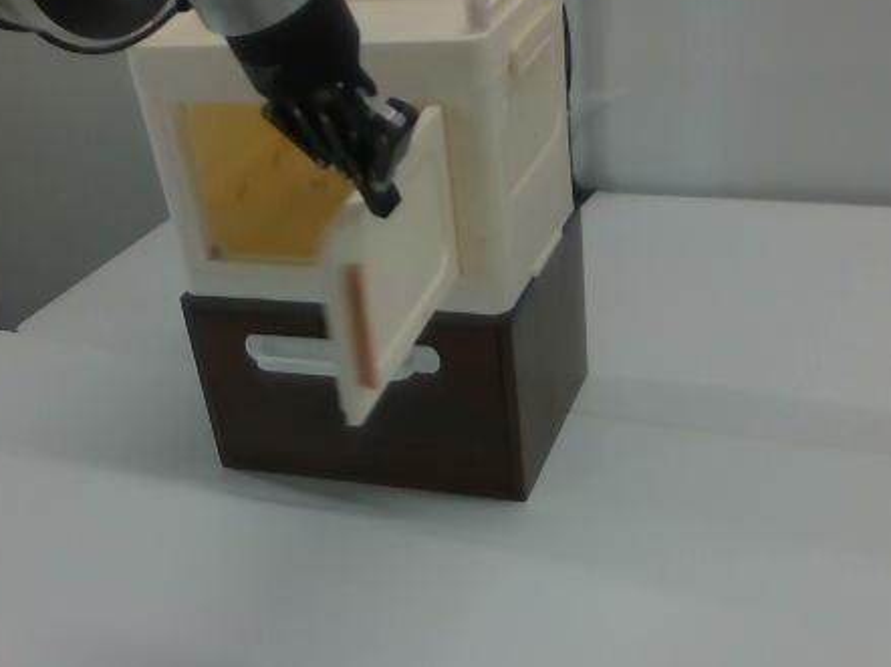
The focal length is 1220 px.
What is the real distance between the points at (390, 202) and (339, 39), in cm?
13.6
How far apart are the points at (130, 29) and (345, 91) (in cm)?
16.0
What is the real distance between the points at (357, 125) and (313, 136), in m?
0.042
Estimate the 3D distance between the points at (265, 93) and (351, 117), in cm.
5.6
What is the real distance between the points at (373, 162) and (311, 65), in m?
0.087
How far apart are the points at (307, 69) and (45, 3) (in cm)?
17.8
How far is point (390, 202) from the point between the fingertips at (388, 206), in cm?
1.9
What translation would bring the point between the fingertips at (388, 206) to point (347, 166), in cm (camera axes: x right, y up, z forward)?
-2.7, 2.0, -3.7
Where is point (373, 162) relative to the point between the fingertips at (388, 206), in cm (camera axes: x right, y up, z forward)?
-0.9, 1.6, -6.5
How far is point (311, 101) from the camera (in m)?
0.783
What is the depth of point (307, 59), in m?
0.727
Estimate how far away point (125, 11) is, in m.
0.616
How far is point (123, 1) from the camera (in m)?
0.610
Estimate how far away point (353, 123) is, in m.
0.775
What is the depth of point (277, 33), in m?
0.717
